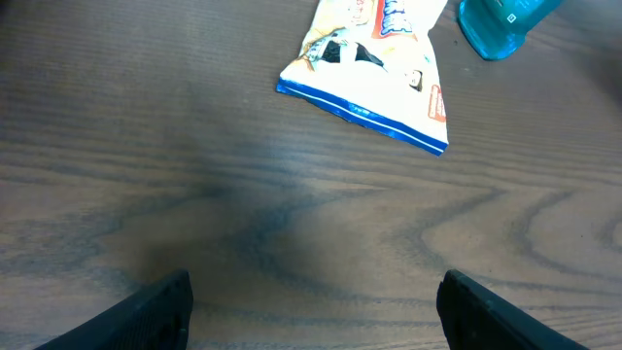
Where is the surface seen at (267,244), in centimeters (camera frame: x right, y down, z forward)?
(-2.7, 4.1, 18.9)

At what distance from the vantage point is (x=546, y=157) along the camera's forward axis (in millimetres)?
290

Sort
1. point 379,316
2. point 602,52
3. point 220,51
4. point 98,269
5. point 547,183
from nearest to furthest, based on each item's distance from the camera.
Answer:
point 98,269, point 379,316, point 220,51, point 547,183, point 602,52

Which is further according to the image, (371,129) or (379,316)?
(371,129)

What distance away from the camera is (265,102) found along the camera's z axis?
0.227 meters

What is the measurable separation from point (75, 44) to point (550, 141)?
0.399m

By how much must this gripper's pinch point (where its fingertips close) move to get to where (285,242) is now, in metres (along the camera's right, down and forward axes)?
(-0.016, 0.007, 0.097)

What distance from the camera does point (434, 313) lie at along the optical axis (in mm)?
202

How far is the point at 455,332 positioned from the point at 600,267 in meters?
0.263

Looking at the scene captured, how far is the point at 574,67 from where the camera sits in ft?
1.198

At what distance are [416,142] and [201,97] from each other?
0.161 m

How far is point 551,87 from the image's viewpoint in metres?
0.337

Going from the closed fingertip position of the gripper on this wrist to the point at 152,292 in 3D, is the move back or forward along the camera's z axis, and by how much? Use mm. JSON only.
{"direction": "back", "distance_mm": 17}

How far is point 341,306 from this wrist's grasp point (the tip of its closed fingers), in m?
0.104

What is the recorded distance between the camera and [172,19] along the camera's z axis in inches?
9.12

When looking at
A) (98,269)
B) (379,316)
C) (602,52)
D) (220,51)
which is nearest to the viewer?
(98,269)

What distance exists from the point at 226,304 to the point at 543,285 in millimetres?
229

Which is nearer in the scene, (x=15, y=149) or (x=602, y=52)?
(x=15, y=149)

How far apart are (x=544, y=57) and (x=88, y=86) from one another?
0.441m

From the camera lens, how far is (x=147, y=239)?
0.563ft

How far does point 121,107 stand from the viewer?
195 millimetres

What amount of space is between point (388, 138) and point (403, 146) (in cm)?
1.4

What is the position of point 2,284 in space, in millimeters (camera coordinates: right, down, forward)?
(-146, 51, 147)

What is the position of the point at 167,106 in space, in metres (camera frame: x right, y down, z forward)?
(-0.095, -0.045, 0.204)

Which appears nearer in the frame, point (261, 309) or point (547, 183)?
point (261, 309)

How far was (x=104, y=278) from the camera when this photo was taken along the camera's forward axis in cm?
15.9

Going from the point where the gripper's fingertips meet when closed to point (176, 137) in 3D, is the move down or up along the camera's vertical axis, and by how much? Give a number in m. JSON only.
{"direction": "up", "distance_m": 0.058}
